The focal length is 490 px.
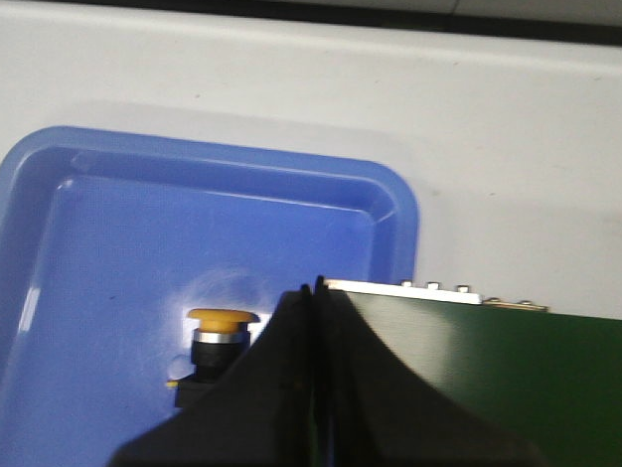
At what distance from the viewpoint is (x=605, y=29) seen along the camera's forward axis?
0.341 m

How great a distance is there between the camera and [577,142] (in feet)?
1.070

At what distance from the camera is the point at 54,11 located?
0.354 metres

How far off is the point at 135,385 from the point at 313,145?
18.8 cm

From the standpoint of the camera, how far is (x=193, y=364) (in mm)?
280

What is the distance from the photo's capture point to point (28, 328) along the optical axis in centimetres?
30.9

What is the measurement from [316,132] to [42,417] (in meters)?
0.245

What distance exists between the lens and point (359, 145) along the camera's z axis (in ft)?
1.075

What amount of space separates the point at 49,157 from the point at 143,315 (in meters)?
0.115

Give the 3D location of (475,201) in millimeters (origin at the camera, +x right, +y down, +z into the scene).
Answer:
(107, -21, 319)

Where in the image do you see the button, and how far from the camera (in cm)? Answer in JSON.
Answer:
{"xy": [220, 345], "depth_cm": 27.4}

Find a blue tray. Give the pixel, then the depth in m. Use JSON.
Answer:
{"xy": [51, 193], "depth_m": 0.320}

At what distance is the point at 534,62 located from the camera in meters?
0.339

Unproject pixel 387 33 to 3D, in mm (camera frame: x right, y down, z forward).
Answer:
(55, -144, 347)

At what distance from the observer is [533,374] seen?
0.236 meters

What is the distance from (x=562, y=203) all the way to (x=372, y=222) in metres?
0.125

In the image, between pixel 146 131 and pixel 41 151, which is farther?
pixel 146 131

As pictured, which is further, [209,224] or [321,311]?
[209,224]

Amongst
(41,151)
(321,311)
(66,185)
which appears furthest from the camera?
(66,185)
